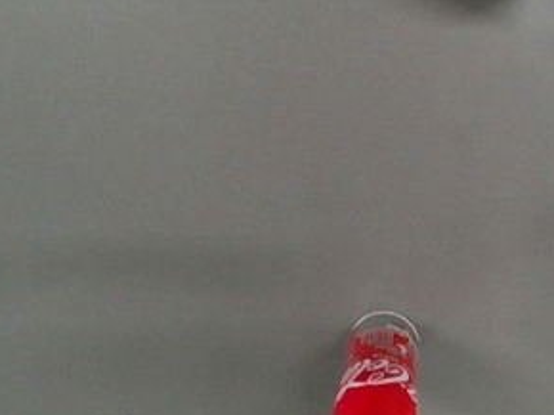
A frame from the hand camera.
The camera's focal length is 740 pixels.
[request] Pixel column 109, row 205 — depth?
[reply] Somewhere near 56.9 cm.
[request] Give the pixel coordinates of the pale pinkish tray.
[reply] No pale pinkish tray in view, so I can't say.
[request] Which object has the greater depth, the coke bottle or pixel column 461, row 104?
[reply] Pixel column 461, row 104 is further away.
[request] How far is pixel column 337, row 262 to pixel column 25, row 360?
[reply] Approximately 25.9 cm.
